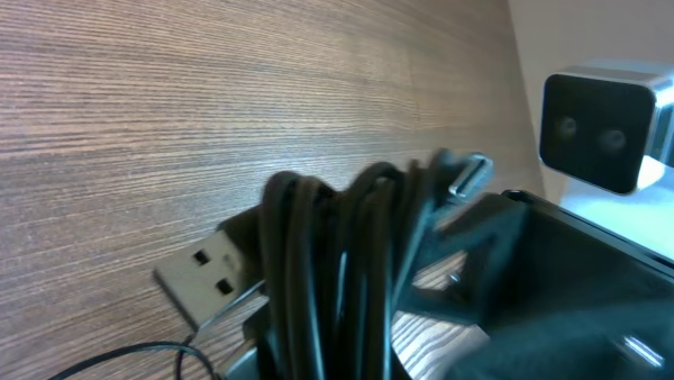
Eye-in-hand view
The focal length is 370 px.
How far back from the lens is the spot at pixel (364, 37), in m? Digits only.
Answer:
0.381
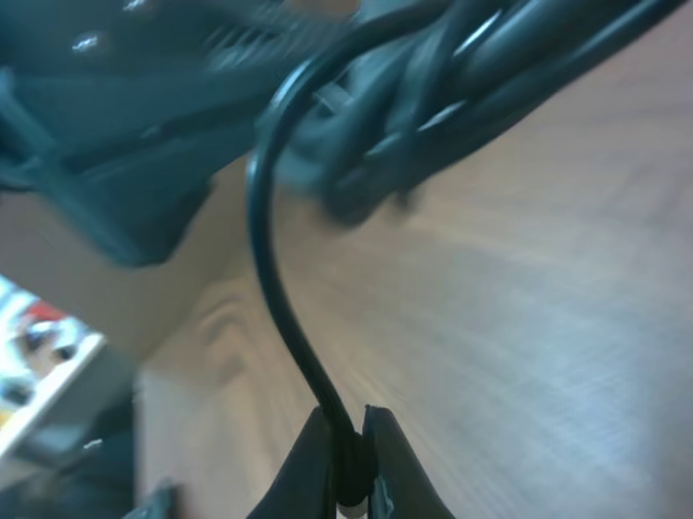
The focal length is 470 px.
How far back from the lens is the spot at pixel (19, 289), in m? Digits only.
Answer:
0.733
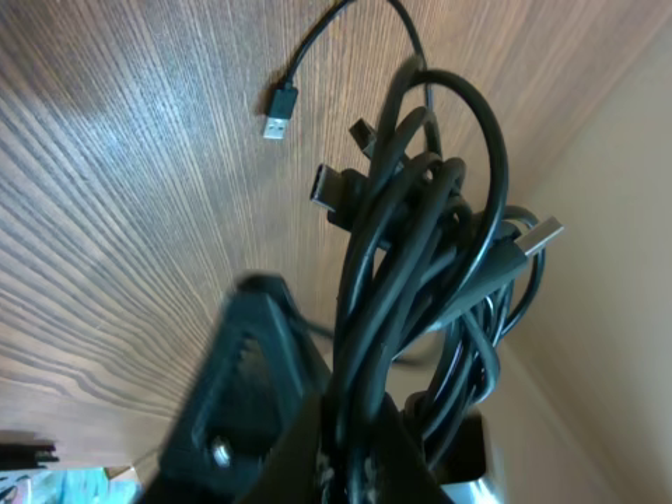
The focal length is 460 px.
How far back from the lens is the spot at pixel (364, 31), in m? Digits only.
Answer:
0.232
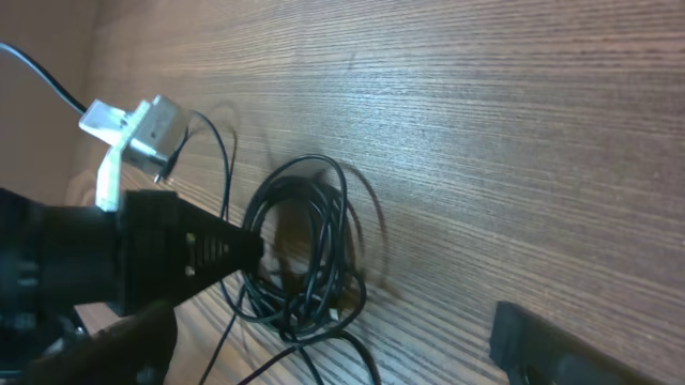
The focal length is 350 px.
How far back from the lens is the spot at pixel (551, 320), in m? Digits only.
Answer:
0.152
